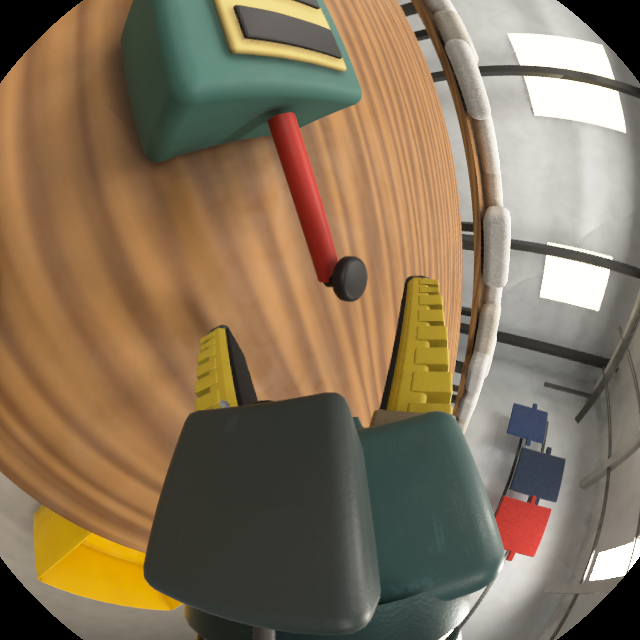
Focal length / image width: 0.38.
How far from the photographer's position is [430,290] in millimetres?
109

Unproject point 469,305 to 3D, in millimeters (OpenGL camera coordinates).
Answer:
(2998, 291, -4169)

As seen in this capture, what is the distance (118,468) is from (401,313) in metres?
0.225

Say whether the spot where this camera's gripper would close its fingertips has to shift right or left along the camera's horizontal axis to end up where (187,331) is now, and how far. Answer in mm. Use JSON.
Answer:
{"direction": "left", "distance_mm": 91}

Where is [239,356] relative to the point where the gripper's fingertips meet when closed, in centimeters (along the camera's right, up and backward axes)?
(-4.4, -2.0, 1.2)

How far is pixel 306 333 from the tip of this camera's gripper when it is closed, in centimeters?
9.7

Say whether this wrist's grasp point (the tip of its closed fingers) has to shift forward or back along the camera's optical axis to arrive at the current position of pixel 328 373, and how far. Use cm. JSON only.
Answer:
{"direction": "forward", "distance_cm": 13.5}

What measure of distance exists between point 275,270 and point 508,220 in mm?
1812

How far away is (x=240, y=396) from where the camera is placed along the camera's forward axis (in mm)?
88

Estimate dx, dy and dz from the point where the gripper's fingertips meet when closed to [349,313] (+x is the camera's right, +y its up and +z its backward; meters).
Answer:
(0.037, 0.008, -0.142)

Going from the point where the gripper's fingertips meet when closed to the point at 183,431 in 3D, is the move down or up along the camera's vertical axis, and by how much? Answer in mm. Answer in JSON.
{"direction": "down", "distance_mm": 20}

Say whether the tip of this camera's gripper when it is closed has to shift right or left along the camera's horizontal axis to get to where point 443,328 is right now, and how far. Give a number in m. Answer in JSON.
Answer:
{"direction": "right", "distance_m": 0.049}

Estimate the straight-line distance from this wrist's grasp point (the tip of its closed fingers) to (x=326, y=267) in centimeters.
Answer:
3.3

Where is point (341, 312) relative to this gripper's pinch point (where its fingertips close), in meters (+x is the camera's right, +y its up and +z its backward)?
(0.026, 0.009, -0.130)

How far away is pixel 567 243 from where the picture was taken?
2169 millimetres

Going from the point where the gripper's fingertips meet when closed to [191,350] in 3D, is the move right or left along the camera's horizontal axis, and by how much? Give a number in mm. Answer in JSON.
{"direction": "left", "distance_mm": 91}

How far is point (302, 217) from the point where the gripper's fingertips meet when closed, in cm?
6.1

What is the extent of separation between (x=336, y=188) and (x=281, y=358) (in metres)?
0.183

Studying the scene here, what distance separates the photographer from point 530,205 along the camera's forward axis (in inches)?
93.00

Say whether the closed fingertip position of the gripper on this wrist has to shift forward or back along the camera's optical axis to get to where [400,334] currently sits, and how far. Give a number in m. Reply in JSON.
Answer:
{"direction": "back", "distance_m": 0.050}
